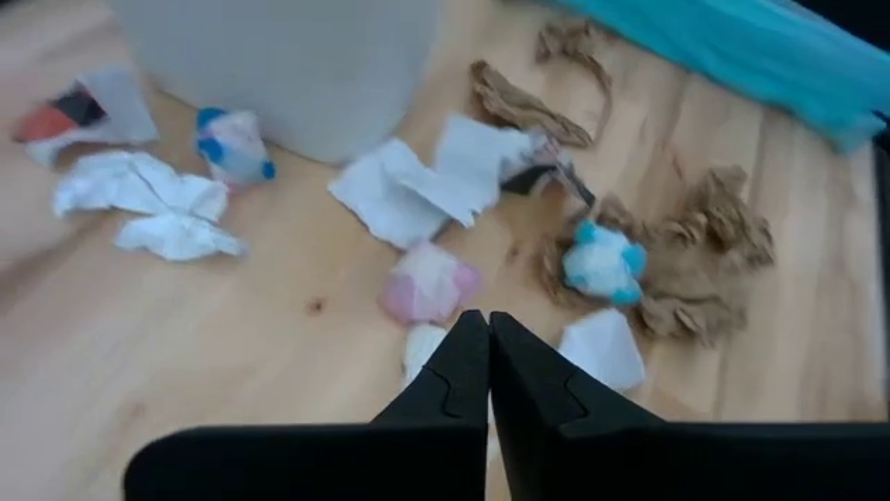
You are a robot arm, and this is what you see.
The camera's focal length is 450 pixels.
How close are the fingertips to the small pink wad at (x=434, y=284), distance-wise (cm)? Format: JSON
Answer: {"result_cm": 16.4}
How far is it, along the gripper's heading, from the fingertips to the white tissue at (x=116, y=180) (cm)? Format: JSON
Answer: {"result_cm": 17.8}
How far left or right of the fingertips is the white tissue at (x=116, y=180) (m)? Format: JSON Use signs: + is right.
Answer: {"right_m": -0.217}
